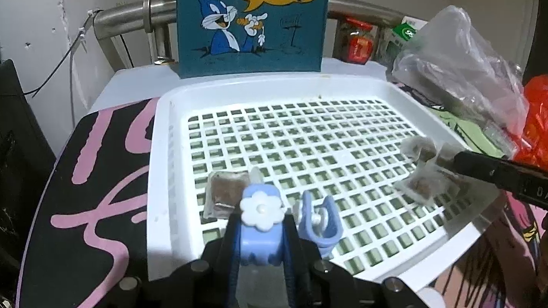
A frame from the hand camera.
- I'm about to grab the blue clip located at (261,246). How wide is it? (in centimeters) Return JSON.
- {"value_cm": 2.0}
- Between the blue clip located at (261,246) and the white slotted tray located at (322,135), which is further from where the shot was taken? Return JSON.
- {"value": "white slotted tray"}
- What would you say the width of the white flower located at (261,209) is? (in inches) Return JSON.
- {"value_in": 0.9}
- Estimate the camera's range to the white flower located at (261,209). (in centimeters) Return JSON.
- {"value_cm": 11.1}
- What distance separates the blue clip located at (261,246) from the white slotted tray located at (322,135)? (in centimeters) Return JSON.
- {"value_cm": 15.5}
